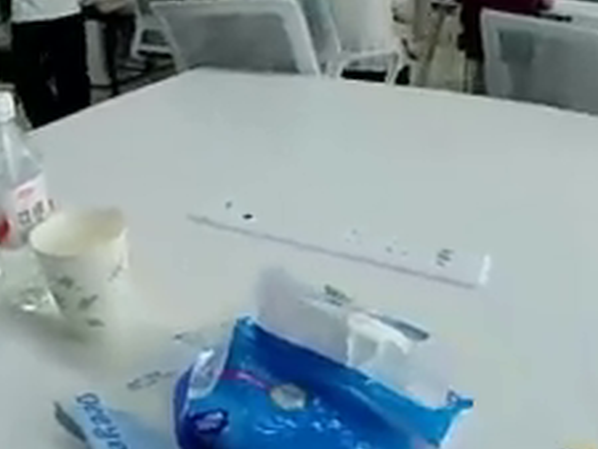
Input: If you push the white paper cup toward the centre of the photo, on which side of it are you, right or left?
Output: left
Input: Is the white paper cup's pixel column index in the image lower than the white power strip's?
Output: yes
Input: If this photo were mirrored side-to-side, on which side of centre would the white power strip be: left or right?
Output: left
